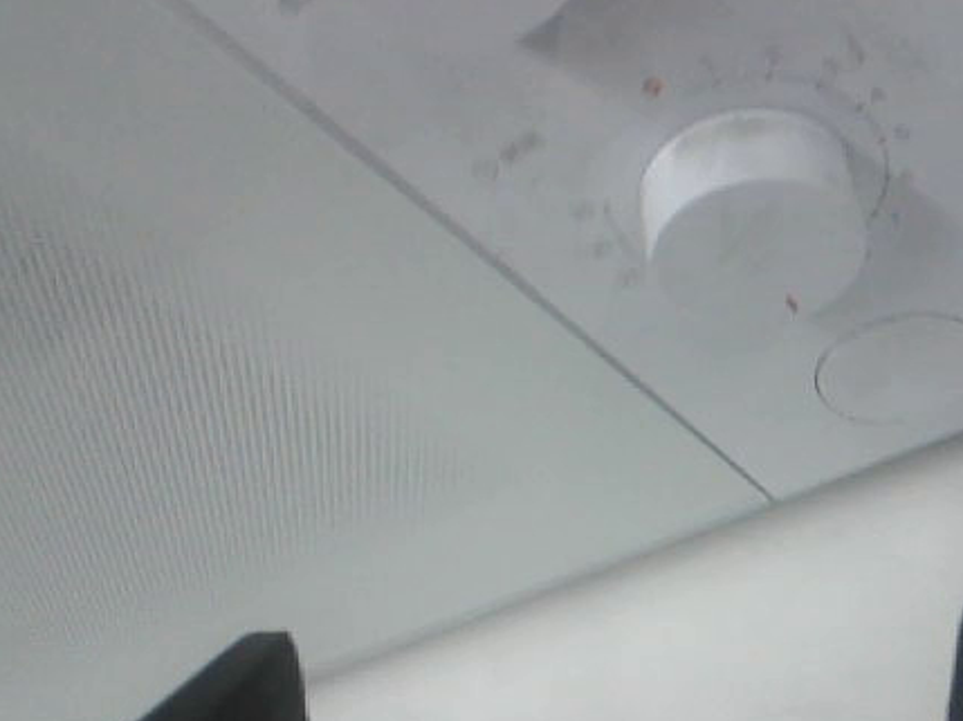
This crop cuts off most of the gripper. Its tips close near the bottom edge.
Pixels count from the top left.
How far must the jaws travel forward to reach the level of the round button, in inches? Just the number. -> 4.5
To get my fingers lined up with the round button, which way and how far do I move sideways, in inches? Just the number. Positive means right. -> +2.5
